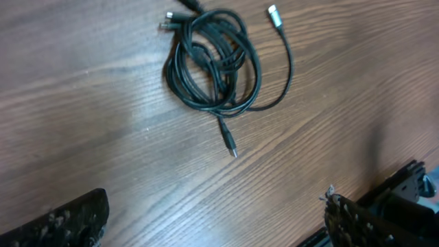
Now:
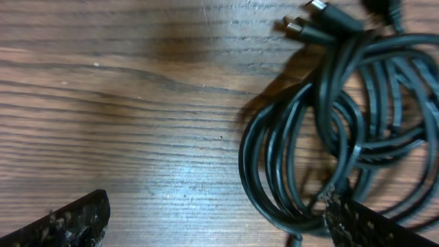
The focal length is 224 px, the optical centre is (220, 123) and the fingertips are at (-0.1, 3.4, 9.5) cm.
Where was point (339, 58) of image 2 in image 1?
[184, 30]
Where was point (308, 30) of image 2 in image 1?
[170, 24]
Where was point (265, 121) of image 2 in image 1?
[171, 65]
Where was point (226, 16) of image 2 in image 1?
[135, 32]
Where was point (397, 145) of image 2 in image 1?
[235, 57]
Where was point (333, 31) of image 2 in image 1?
[178, 21]
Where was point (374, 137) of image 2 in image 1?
[224, 58]
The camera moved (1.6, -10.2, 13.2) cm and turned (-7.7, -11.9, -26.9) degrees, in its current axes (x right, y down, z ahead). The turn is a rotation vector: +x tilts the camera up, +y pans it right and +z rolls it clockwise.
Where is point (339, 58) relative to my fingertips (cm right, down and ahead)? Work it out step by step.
Same point in image 1: (184, 30)
Lens distortion: small
Corrected for the turn = (184, 30) rotated by (7.7, 11.9, 26.9) degrees = (285, -3)
Disparity in y = -3 - 58 = -61 px
Pixels from centre = -3 - 123 = -126 px
Depth = (focal length * move down - pixels from centre * move ahead) / disparity = (224 * (-10.2) - (-126) * 13.2) / (-61) = (-2284.8 - (-1663.2)) / (-61) = -621.6 / (-61) = 10.2 cm
Right of the camera = (x - centre x) * depth / focal length = (339 - 220) * 10.2 / 224 = 5.4 cm
Down from the camera = (y - centre y) * depth / focal length = (58 - 123) * 10.2 / 224 = -3.0 cm
From the fingertips = (right, down, depth) - fingertips = (5.4, -3.0, 10.2) - (-0.1, 3.4, 9.5) = (5.5, -6.4, 0.7) cm
Between the fingers? no
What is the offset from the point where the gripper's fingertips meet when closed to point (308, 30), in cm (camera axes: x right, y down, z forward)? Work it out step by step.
Same point in image 1: (170, 24)
Lens distortion: small
Corrected for the turn = (170, 24) rotated by (7.7, 11.9, 26.9) degrees = (275, -15)
Disparity in y = -15 - 30 = -45 px
Pixels from centre = -15 - 123 = -138 px
Depth = (focal length * move down - pixels from centre * move ahead) / disparity = (224 * (-10.2) - (-138) * 13.2) / (-45) = (-2284.8 - (-1821.6)) / (-45) = -463.2 / (-45) = 10.3 cm
Right of the camera = (x - centre x) * depth / focal length = (308 - 220) * 10.3 / 224 = 4.0 cm
Down from the camera = (y - centre y) * depth / focal length = (30 - 123) * 10.3 / 224 = -4.3 cm
From the fingertips = (right, down, depth) - fingertips = (4.0, -4.3, 10.3) - (-0.1, 3.4, 9.5) = (4.1, -7.7, 0.8) cm
Between the fingers? no
